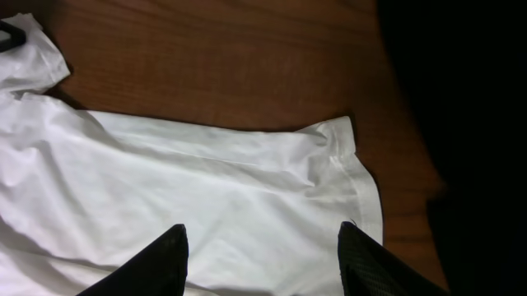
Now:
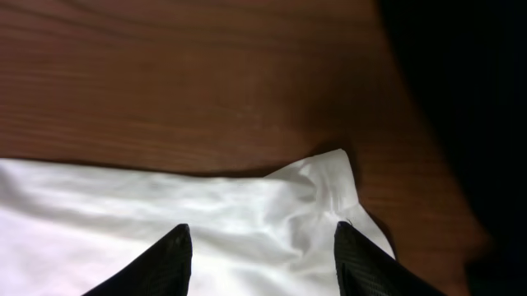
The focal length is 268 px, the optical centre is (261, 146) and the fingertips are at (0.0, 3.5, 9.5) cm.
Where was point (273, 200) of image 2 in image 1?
[297, 147]
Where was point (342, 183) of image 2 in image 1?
[345, 138]
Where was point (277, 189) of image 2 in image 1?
[299, 139]
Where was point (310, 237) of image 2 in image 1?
[320, 176]
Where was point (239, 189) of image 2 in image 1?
[273, 139]
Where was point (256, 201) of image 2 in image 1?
[284, 148]
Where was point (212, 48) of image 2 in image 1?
[258, 42]
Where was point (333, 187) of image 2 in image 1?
[339, 139]
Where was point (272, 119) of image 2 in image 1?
[299, 94]
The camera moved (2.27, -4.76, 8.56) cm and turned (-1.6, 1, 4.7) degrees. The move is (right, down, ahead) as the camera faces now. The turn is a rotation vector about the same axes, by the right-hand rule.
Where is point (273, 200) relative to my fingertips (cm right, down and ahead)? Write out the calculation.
Match in image 1: (297, 147)
Lens distortion: small
Without the rotation = (297, 147) rotated by (1.6, -1, -4.7) degrees = (292, 137)
Shift in y = 137 - 200 = -63 px
Pixels from centre = 137 - 146 = -9 px
Depth = (focal length * move down - pixels from centre * move ahead) / shift = (268 * (-4.76) - (-9) * 8.56) / (-63) = (-1275.68 - (-77.04)) / (-63) = -1198.64 / (-63) = 19.0 cm
Right of the camera = (x - centre x) * depth / focal length = (273 - 261) * 19.0 / 268 = 0.9 cm
Down from the camera = (y - centre y) * depth / focal length = (200 - 146) * 19.0 / 268 = 3.8 cm
Offset = (right, down, depth) - fingertips = (0.9, 3.8, 19.0) - (0.0, 3.5, 9.5) = (0.9, 0.3, 9.5) cm
Between the fingers? no
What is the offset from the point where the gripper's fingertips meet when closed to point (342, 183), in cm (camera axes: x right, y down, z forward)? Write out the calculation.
Match in image 1: (345, 138)
Lens distortion: small
Without the rotation = (345, 138) rotated by (1.6, -1, -4.7) degrees = (339, 124)
Shift in y = 124 - 183 = -59 px
Pixels from centre = 124 - 146 = -22 px
Depth = (focal length * move down - pixels from centre * move ahead) / shift = (268 * (-4.76) - (-22) * 8.56) / (-59) = (-1275.68 - (-188.32)) / (-59) = -1087.36 / (-59) = 18.4 cm
Right of the camera = (x - centre x) * depth / focal length = (342 - 261) * 18.4 / 268 = 5.6 cm
Down from the camera = (y - centre y) * depth / focal length = (183 - 146) * 18.4 / 268 = 2.5 cm
Offset = (right, down, depth) - fingertips = (5.6, 2.5, 18.4) - (0.0, 3.5, 9.5) = (5.6, -1.0, 8.9) cm
Between the fingers? no
